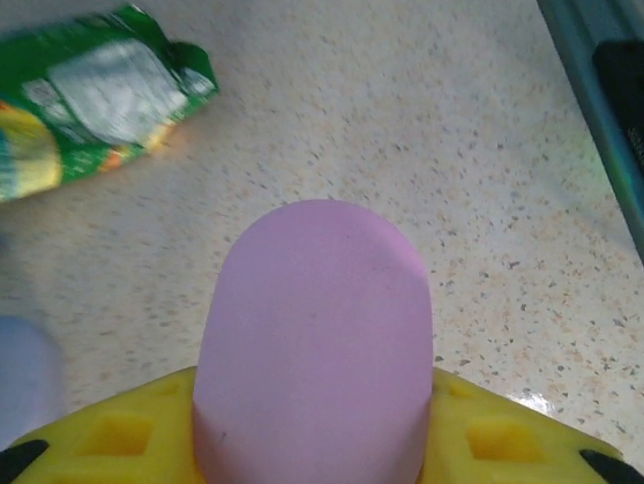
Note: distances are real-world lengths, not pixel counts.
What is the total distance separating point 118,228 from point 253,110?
0.350ft

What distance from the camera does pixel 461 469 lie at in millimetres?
58

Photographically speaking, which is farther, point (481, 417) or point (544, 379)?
point (544, 379)

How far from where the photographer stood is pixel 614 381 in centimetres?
18.1

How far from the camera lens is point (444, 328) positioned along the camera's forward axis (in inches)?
7.62

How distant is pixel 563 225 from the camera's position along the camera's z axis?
22.2cm

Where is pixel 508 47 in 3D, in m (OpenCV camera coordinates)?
(0.124, -0.130, 0.301)

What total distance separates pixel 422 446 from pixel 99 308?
0.174 meters

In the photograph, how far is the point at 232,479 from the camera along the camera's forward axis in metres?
0.069

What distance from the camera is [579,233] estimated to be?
21.9 cm

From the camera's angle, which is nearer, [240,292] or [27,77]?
[240,292]

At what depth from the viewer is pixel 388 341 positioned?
0.076m

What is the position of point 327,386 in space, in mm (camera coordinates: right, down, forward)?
(1, 23, 72)

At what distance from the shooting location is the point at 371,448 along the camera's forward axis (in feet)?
0.228

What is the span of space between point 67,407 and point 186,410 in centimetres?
13.8

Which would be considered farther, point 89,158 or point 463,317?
point 89,158

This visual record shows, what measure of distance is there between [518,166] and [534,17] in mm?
149
